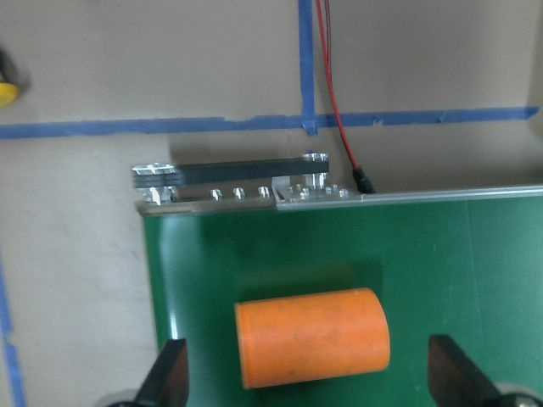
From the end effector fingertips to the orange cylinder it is 5.9 centimeters.
